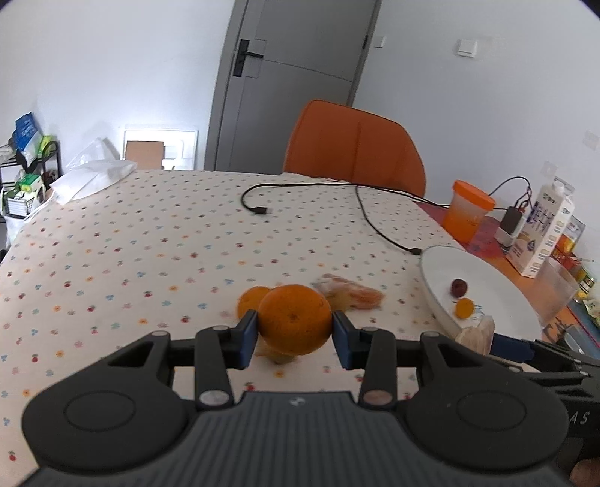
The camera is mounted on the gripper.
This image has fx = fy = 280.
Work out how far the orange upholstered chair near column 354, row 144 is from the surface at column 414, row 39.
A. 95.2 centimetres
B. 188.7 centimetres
A
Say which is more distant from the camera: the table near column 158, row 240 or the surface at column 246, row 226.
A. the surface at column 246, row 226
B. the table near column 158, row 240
A
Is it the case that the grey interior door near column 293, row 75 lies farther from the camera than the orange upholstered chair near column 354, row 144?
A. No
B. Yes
B
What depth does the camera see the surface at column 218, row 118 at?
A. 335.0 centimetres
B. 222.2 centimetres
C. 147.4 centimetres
C
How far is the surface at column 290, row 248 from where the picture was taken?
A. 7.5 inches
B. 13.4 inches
B
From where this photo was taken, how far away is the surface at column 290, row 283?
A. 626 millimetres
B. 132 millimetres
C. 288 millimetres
C
